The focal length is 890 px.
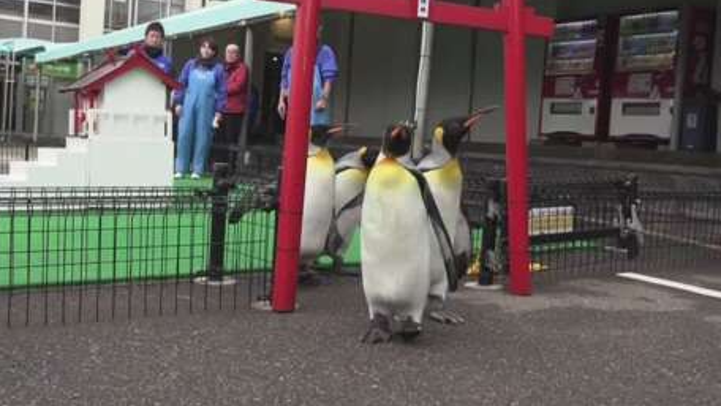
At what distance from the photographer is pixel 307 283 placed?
5.92 meters

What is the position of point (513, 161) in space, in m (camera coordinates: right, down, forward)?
(1.00, -0.27, 5.82)

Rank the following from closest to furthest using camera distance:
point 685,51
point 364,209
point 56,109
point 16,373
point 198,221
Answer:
point 16,373 → point 364,209 → point 198,221 → point 685,51 → point 56,109

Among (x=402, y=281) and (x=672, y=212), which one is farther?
(x=672, y=212)

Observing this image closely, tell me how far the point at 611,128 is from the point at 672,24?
1775 millimetres

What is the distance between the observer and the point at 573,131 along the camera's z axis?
14.0 metres

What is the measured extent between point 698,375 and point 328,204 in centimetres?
234

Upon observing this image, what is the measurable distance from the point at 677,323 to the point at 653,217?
2905 millimetres

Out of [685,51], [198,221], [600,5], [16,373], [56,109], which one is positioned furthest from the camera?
[56,109]

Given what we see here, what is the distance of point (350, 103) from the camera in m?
19.8

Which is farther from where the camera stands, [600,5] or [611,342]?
[600,5]

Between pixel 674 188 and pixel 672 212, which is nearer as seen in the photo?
pixel 672 212

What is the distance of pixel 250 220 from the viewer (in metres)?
6.60

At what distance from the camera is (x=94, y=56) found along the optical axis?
78.0ft

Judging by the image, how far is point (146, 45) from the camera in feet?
32.1

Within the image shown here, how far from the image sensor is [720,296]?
606cm

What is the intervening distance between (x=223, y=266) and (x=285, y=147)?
1.25m

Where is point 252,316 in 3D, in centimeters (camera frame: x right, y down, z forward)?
(-60, 63, 488)

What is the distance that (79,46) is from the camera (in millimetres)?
22697

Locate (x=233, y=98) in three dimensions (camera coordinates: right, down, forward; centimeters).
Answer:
(-163, -134, 1135)

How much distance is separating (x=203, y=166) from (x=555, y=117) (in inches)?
250

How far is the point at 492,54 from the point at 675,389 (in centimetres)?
1237

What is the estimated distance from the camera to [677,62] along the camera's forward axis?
1208cm
